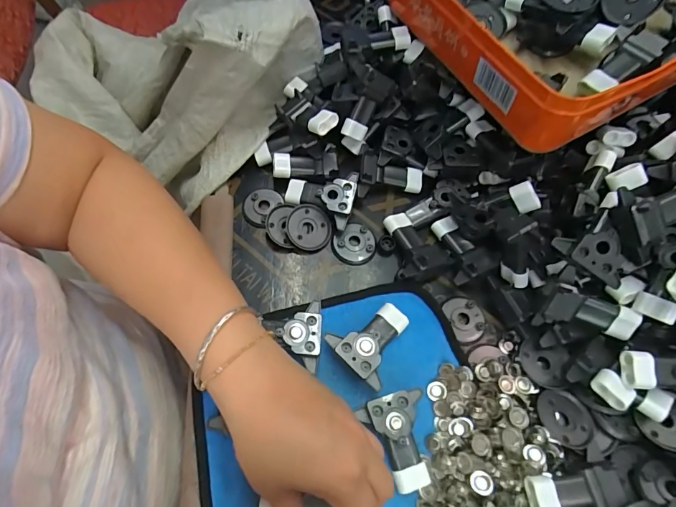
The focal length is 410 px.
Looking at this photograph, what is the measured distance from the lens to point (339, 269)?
0.381m

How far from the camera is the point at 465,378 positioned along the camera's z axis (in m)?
0.346

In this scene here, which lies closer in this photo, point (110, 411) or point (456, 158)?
point (110, 411)

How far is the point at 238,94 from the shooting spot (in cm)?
36.2

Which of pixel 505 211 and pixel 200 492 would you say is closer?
pixel 200 492

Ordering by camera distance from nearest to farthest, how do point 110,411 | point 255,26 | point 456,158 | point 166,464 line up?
point 110,411 < point 166,464 < point 255,26 < point 456,158

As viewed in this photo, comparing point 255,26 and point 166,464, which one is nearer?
point 166,464

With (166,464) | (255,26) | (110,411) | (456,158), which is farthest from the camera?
(456,158)

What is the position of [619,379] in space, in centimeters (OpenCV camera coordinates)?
(20.1, 9.0, 31.7)

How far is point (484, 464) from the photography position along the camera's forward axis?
316 millimetres

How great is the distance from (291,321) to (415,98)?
243mm

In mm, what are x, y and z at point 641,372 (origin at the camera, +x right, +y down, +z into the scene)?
(211, 83, 310)

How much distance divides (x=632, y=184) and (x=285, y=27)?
0.308m

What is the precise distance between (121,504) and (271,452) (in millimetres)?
126

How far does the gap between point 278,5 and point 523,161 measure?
0.834 feet

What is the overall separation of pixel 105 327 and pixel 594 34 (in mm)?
468

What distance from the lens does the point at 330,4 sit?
1.738 feet

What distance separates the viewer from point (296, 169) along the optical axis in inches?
15.68

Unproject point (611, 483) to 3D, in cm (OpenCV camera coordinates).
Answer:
(19.2, 16.3, 31.4)

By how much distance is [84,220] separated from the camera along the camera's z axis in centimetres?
26.6

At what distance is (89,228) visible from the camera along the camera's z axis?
0.264 meters

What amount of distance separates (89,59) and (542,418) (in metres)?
0.836

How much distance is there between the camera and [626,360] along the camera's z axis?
317 millimetres
